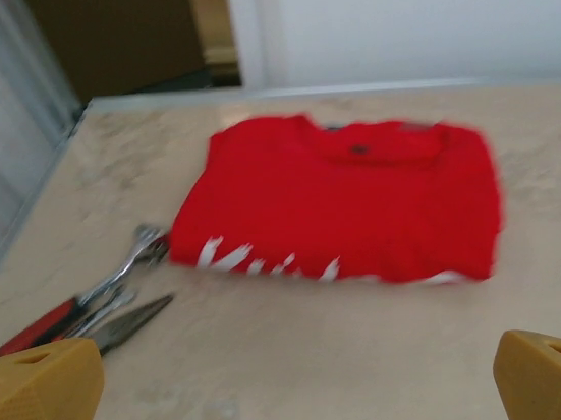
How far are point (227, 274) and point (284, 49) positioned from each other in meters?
0.357

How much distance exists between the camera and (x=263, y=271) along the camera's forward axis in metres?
0.315

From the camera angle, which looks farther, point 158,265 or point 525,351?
point 158,265

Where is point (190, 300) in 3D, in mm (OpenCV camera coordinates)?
(-71, 72, 319)

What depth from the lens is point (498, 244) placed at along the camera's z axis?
323mm

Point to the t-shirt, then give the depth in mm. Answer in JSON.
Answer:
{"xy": [341, 198], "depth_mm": 322}

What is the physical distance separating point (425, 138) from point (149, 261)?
0.269 m

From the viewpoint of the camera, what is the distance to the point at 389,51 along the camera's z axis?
0.540 meters

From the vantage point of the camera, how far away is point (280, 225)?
31.4cm

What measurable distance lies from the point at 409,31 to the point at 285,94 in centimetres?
19.1

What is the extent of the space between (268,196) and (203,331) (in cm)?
11.7

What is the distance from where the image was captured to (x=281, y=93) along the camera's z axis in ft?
1.630

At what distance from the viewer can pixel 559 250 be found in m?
0.313

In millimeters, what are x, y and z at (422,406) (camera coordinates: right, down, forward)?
(91, 126, 251)

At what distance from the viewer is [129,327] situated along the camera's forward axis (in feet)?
0.983

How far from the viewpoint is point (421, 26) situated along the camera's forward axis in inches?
20.14

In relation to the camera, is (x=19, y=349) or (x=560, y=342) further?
(x=19, y=349)

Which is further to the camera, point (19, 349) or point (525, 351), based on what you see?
point (19, 349)
